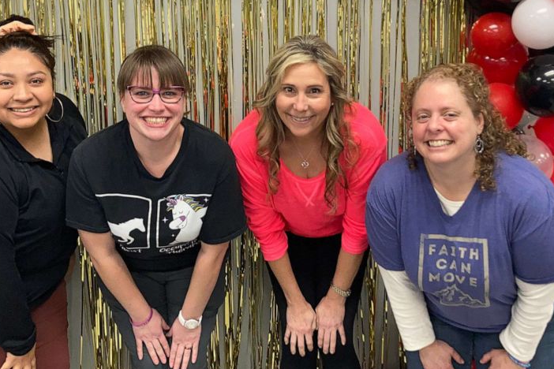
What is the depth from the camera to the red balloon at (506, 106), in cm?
174.9
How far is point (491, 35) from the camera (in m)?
1.781
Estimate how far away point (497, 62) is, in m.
1.815
